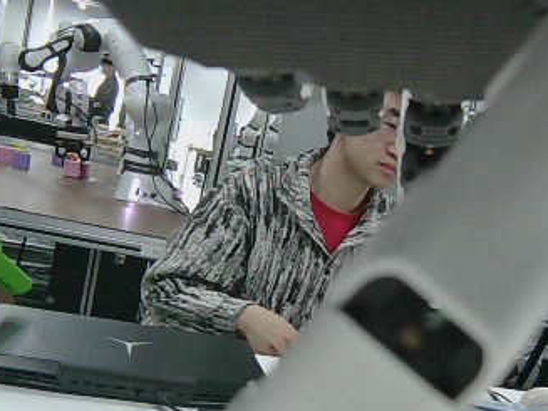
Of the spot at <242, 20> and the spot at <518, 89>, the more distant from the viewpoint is the spot at <242, 20>.
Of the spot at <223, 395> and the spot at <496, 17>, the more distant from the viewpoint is the spot at <223, 395>.
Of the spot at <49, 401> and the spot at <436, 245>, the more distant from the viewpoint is the spot at <49, 401>.
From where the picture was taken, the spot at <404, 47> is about 95 mm away.
